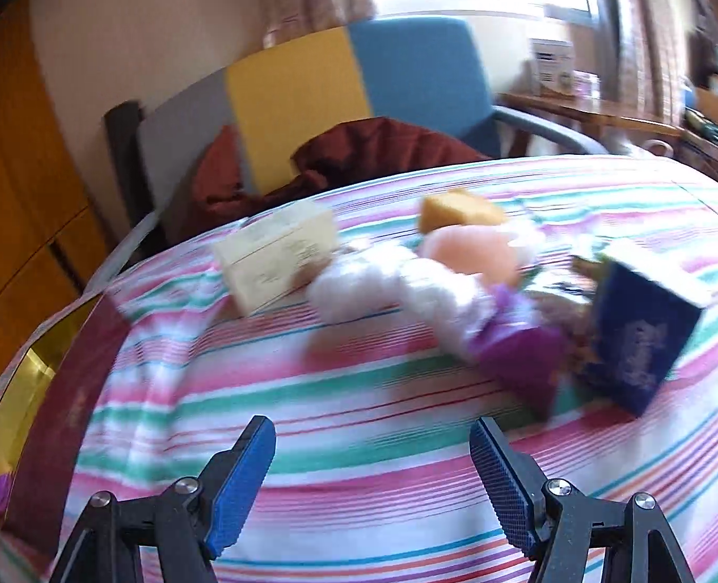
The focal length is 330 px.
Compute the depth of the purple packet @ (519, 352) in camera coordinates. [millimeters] 126 millimeters
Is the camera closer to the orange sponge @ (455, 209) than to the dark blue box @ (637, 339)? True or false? False
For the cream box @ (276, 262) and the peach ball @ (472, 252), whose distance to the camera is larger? The cream box
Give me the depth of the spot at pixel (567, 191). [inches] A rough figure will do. 12 inches
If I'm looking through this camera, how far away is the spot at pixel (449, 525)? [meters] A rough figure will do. 0.10 meters
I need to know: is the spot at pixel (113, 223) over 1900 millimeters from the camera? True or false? False
